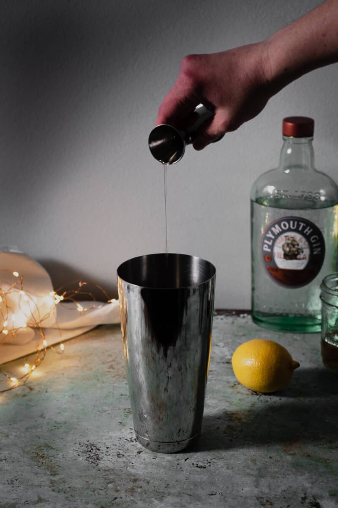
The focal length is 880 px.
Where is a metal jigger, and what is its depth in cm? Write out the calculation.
Location: (175, 137)
Edge pixels: (152, 155), (211, 111)
Apparent size = sqrt((211 - 152)**2 + (155 - 111)**2) = 74 px
Actual size ~ 7.2 cm
Distance = focal length * actual size / apparent size = 880 * 7.2 / 74 = 85.6 cm
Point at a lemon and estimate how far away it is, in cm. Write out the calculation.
Location: (263, 365)
Edge pixels: (232, 358), (292, 372)
Apparent size = sqrt((292 - 232)**2 + (372 - 358)**2) = 62 px
Actual size ~ 6.1 cm
Distance = focal length * actual size / apparent size = 880 * 6.1 / 62 = 86.6 cm
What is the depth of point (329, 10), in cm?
74.4
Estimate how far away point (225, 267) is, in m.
1.075
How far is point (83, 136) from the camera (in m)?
1.022
